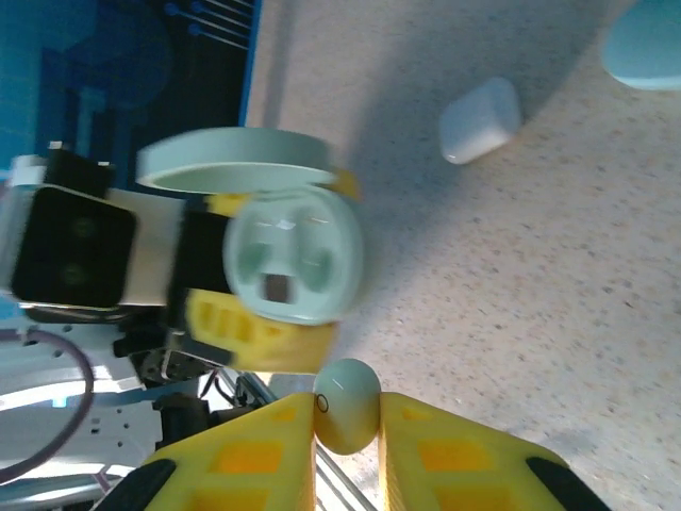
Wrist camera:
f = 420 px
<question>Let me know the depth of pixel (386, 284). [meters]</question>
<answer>0.37</answer>
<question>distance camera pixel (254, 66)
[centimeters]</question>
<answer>70</answer>
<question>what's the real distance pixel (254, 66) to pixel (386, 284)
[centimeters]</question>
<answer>52</answer>
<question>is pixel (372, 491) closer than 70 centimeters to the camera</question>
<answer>Yes</answer>
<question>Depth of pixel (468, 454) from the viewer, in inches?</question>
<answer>3</answer>
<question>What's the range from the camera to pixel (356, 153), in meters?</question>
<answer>0.42</answer>
